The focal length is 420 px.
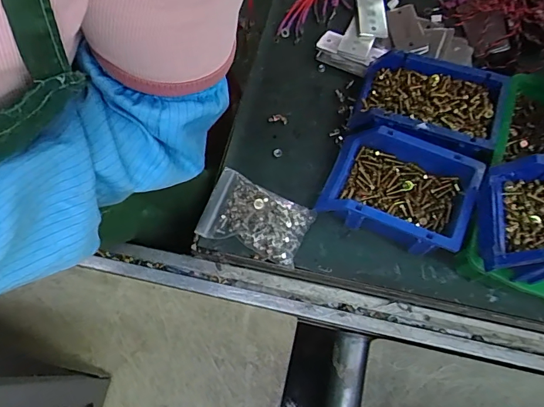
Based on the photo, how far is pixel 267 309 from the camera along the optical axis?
19.59 inches

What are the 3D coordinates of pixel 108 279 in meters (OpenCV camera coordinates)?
(-0.201, 0.094, 0.516)

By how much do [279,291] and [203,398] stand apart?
144 millimetres

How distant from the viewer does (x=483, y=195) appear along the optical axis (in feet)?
1.425

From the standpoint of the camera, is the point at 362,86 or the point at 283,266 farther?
the point at 362,86

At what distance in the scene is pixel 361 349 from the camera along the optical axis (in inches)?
19.25

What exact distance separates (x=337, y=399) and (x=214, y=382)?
142 mm

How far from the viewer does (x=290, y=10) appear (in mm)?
620

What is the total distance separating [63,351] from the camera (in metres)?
0.487

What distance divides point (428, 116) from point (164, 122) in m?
0.343

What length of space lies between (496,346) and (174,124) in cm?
43.6

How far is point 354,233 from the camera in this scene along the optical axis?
500 millimetres

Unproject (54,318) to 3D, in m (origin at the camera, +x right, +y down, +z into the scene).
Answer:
(-0.259, 0.137, 0.501)

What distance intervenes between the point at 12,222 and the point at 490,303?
0.473 meters

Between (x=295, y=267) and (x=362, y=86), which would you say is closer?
(x=295, y=267)

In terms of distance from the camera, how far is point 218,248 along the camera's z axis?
494mm

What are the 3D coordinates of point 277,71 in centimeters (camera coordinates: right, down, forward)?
(0.7, -18.7, 59.5)

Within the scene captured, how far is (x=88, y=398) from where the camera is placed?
420 millimetres

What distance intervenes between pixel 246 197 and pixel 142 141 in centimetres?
24.2

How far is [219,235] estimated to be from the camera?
1.633ft

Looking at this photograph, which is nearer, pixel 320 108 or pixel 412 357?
pixel 412 357
